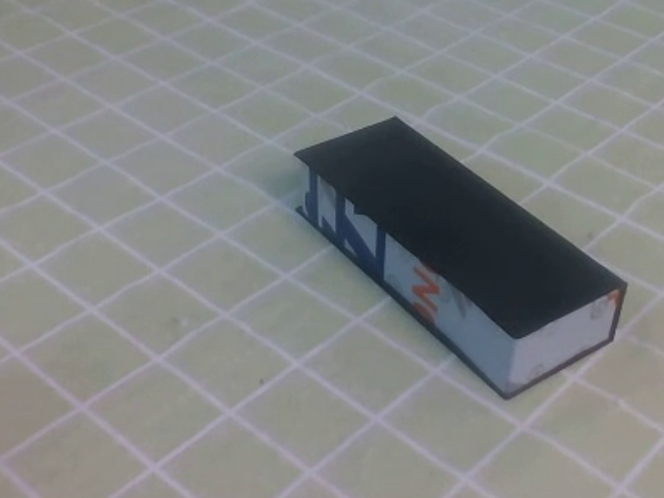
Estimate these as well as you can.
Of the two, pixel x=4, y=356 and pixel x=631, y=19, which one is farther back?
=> I think pixel x=631, y=19.
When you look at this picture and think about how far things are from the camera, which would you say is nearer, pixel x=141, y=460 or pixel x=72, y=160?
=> Closer: pixel x=141, y=460
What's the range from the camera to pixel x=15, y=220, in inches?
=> Its depth is about 21 in.
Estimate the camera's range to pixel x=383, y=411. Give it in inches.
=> It's 17 in away.
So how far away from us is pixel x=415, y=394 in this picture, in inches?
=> Looks like 17 in.
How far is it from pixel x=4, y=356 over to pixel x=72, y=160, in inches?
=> Around 6 in.
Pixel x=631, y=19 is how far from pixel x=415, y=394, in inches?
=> 16 in or so.
